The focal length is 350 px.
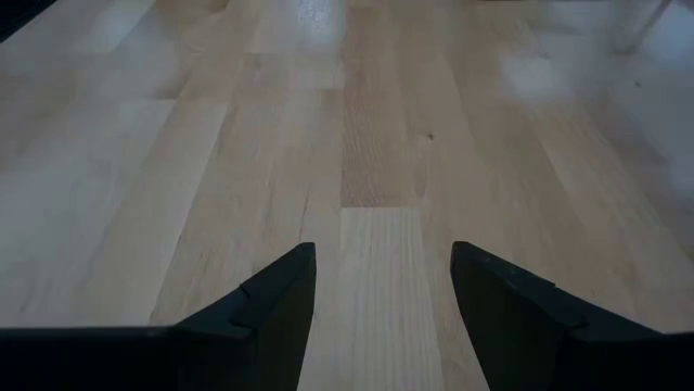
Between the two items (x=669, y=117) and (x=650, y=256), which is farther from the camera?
(x=669, y=117)

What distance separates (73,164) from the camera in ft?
0.761

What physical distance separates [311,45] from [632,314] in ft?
1.015

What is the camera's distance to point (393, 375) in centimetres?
14.4

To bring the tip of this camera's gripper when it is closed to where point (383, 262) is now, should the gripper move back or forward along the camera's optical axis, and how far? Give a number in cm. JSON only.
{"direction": "forward", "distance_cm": 6.9}

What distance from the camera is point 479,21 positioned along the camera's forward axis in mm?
356

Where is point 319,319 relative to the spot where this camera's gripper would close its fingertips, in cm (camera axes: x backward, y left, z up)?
(-5.0, 2.4, -3.7)

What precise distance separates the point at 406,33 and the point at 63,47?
0.334 metres

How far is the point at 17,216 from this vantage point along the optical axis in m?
0.204

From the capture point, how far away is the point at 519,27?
345mm

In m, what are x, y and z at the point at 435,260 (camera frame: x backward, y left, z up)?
(-0.178, -0.044, -0.032)

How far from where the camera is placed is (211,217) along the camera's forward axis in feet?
0.656

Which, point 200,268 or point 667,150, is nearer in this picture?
point 200,268

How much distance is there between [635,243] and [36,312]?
0.990 ft

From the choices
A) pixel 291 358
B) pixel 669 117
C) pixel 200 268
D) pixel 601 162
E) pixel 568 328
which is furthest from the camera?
pixel 669 117

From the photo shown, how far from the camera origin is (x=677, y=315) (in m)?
0.157

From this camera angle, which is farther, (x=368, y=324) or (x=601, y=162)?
(x=601, y=162)

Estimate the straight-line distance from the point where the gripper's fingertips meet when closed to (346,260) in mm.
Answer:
73

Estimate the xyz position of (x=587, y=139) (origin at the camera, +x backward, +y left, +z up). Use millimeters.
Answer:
(-235, -161, 39)

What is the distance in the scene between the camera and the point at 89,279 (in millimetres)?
176

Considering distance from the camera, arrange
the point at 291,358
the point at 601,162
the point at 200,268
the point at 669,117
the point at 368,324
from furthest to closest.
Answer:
the point at 669,117 > the point at 601,162 > the point at 200,268 > the point at 368,324 > the point at 291,358

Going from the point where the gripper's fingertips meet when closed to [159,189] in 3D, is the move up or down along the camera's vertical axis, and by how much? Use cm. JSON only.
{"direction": "up", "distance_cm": 2.3}

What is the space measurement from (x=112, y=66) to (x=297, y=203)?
0.244 m

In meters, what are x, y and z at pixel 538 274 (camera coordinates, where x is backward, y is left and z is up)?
(-0.172, -0.094, -0.038)

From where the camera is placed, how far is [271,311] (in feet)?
0.212

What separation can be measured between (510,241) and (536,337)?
13.1 centimetres

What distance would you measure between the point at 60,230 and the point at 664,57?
471 mm
